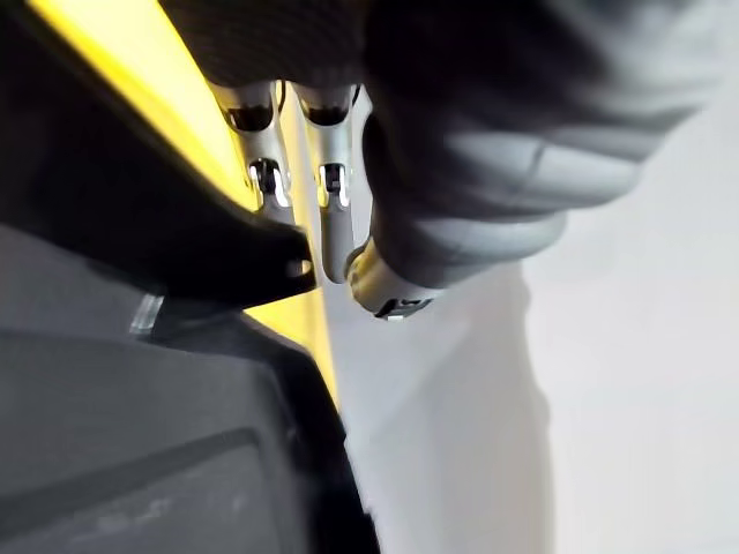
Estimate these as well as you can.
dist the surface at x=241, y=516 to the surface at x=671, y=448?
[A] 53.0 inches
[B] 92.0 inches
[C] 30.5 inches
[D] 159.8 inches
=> [C] 30.5 inches
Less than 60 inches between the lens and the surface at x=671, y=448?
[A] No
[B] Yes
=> [B] Yes
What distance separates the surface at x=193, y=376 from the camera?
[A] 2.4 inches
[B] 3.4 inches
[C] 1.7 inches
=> [B] 3.4 inches
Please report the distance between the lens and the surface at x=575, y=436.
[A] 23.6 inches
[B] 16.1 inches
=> [A] 23.6 inches
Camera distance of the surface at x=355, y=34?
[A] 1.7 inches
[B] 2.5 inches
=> [B] 2.5 inches
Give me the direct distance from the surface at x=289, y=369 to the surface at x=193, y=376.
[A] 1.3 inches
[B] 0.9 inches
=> [A] 1.3 inches
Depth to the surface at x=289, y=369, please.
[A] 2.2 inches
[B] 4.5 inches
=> [B] 4.5 inches
